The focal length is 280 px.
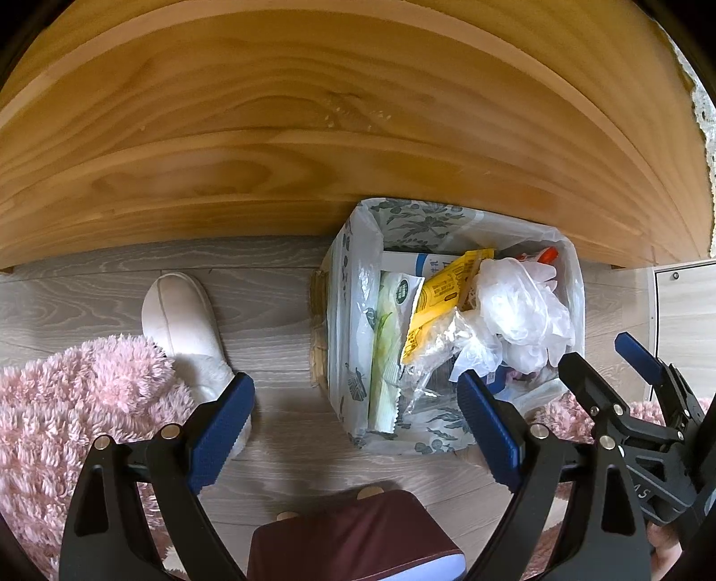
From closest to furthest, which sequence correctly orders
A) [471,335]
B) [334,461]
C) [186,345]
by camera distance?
[471,335] < [186,345] < [334,461]

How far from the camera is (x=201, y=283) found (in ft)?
1.109

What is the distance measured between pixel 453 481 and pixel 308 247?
48.4 cm

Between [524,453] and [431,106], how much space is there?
13.5 cm

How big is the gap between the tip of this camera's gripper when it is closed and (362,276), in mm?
81

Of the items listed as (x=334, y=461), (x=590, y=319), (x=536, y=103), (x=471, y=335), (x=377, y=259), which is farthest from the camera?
(x=590, y=319)

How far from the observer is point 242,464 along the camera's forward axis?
340 millimetres

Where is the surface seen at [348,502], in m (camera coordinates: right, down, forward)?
(-0.009, 0.334, 0.368)

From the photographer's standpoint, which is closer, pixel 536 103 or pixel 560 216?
pixel 536 103

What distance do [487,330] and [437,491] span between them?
370mm

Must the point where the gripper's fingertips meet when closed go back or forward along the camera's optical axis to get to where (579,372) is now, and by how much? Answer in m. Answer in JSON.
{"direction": "back", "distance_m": 0.026}

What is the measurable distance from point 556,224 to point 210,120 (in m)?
0.319

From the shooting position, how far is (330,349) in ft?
0.851

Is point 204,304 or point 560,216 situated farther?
point 204,304

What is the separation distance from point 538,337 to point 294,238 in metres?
0.322

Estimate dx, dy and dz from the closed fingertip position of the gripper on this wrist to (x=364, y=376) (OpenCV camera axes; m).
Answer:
(0.007, 0.017, 0.054)

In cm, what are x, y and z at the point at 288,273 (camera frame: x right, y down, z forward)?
(-8.8, -3.6, 36.5)

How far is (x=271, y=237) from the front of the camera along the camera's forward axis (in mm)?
362

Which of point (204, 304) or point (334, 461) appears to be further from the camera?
point (334, 461)

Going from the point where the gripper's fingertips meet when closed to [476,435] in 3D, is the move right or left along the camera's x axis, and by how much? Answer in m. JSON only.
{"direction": "right", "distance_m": 0.046}

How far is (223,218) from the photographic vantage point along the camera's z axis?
0.226 metres

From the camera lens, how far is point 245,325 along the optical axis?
35.1 cm

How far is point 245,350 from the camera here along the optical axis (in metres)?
0.350

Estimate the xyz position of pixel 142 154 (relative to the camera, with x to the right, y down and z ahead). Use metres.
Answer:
(-0.117, -0.081, 0.102)

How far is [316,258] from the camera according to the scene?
37.3 centimetres

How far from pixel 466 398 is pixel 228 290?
0.332 meters

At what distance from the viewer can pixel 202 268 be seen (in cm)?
34.0
